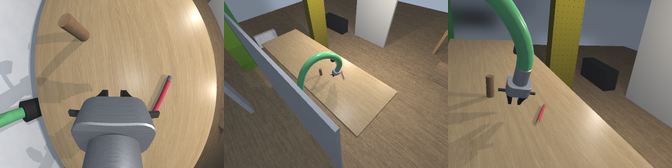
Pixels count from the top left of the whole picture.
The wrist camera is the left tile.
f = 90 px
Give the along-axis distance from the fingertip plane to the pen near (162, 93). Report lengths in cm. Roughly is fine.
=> Approximately 1cm
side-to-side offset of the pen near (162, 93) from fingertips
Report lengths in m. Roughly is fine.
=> 0.10m right
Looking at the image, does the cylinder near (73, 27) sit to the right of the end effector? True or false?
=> False
